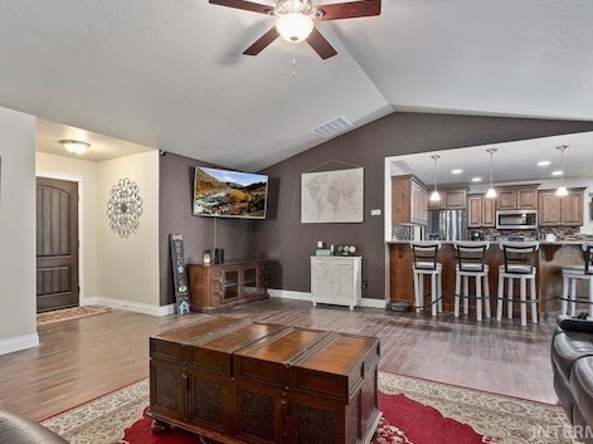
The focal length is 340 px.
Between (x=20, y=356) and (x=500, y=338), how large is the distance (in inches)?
203

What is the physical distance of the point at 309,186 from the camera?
6.52 metres

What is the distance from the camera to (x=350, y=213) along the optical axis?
6133 millimetres

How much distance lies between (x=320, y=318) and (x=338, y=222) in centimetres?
197

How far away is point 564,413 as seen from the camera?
7.54ft

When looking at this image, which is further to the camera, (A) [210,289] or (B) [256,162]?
(B) [256,162]

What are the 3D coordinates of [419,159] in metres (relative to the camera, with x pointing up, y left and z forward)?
(1.07, -2.10, 6.00)

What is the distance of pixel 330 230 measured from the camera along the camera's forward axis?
20.8 ft

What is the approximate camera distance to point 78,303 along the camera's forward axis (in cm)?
567

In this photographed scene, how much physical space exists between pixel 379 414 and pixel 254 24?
324cm

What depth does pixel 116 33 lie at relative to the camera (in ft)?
9.33

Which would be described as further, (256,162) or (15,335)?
(256,162)

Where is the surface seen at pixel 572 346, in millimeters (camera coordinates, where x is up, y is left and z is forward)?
(-780, -1714, 2179)

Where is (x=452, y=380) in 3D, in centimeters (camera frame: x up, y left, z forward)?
(-131, -128, 283)

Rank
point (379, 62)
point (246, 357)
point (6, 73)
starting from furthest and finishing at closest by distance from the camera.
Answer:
point (379, 62), point (6, 73), point (246, 357)

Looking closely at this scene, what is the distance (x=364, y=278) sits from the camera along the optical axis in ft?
19.5

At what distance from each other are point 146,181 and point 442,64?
4.30 metres

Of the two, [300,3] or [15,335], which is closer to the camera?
[300,3]

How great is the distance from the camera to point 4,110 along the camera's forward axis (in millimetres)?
3499

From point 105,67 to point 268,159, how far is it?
3.64 meters

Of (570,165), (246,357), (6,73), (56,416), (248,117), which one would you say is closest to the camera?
(246,357)

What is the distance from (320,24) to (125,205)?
13.4 feet

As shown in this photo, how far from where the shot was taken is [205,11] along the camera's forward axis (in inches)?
113
